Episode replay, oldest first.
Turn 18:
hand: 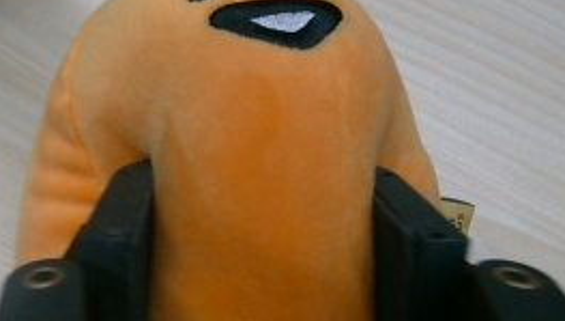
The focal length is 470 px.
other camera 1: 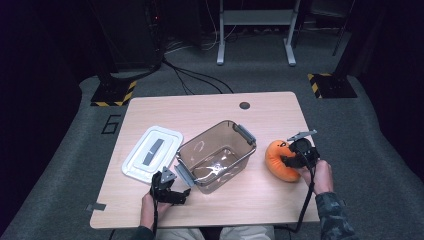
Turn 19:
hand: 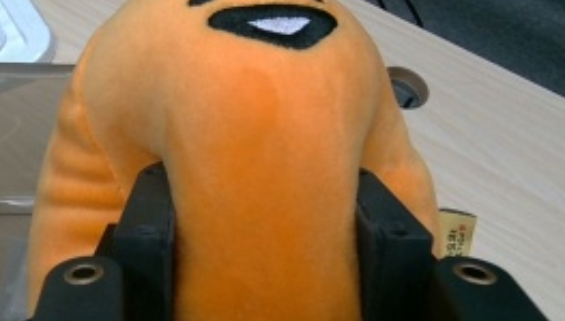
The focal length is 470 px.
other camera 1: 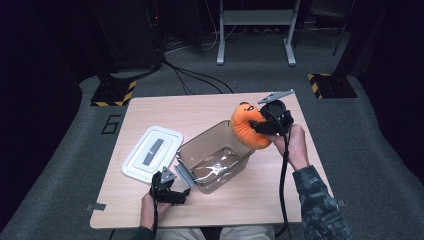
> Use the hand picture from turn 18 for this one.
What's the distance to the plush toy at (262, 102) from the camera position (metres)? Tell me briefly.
Depth: 0.081 meters.
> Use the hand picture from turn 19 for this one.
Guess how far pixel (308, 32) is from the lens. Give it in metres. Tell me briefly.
About 0.089 meters from the camera.
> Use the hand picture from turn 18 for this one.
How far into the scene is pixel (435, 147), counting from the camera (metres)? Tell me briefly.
Around 0.219 meters.
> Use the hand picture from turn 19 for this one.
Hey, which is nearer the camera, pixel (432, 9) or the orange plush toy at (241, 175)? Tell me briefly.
Going with the orange plush toy at (241, 175).
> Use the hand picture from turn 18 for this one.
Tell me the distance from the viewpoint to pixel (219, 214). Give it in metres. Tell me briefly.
Estimated at 0.079 meters.
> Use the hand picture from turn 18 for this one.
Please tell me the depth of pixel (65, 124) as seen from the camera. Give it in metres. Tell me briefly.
Close to 0.112 meters.
